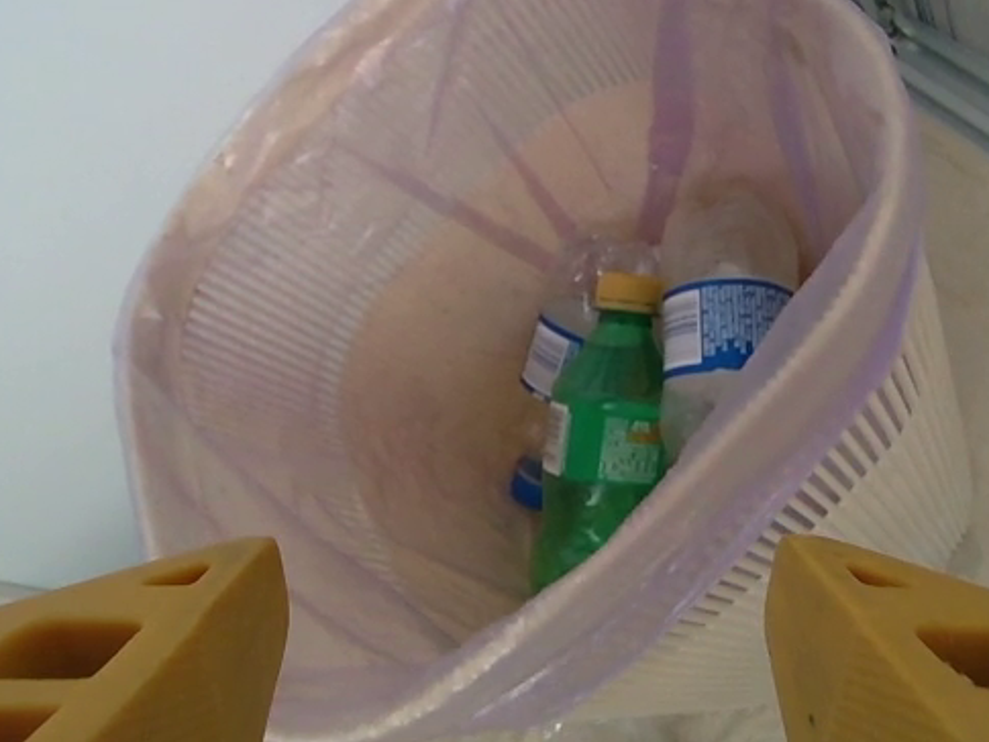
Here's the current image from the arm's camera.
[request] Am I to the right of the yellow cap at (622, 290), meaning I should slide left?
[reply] No
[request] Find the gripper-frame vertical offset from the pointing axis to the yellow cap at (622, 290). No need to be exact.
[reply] 10 cm down
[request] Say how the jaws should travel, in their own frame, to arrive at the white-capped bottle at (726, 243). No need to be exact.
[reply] 9 cm right / 7 cm down / 26 cm forward
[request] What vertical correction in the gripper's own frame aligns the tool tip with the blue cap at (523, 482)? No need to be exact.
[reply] 23 cm down
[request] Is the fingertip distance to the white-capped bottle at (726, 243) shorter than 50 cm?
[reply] Yes
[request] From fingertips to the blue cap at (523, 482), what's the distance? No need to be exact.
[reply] Approx. 37 cm
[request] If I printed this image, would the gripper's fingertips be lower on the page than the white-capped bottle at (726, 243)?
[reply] Yes
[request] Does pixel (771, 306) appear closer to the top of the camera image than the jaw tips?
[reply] Yes
